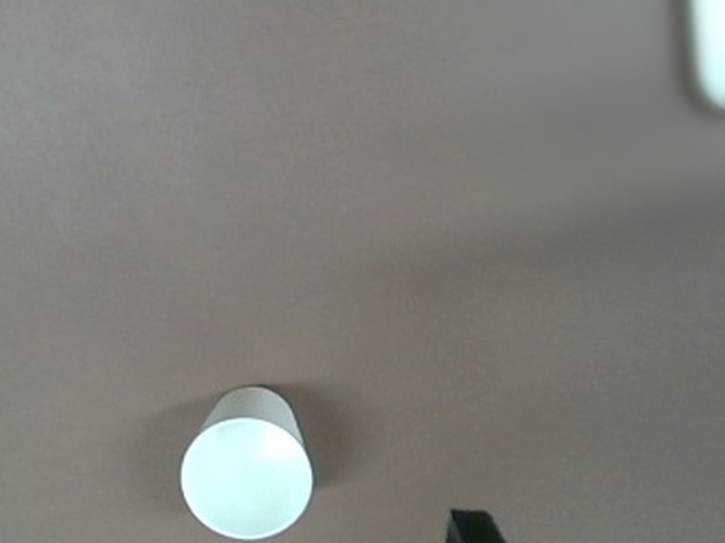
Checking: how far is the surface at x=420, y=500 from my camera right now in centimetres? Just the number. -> 59.4
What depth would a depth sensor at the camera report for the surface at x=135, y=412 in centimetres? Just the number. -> 56.3
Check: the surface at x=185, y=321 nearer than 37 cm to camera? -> Nope.
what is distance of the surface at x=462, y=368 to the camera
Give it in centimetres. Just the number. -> 57.6
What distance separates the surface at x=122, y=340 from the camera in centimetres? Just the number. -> 55.2
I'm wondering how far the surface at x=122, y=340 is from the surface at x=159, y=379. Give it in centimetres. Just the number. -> 3.6
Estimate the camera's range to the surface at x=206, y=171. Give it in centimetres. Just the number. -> 53.4
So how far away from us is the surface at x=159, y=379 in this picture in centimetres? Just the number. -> 56.0
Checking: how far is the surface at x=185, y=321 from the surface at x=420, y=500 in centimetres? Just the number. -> 20.5
